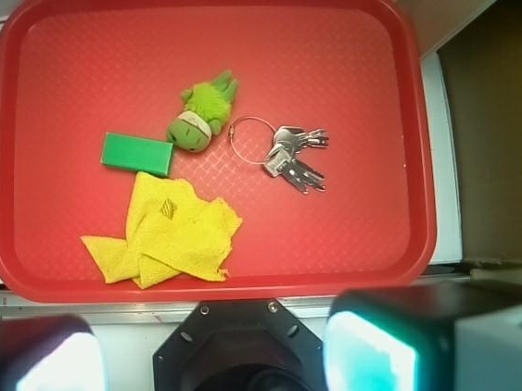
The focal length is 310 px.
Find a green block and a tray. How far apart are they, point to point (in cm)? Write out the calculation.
Green block: at (135, 153), depth ≈ 26.5 cm
Tray: at (344, 56), depth ≈ 29.0 cm
Offset across the image ≈ 22.1 cm
Depth offset = 29.0 - 26.5 = 2.5 cm
Total distance = sqrt(offset across the image^2 + depth offset^2) = sqrt(22.1^2 + 2.5^2) = 22.2 cm
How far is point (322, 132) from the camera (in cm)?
28.5
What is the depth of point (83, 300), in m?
0.264
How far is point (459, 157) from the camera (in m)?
0.288
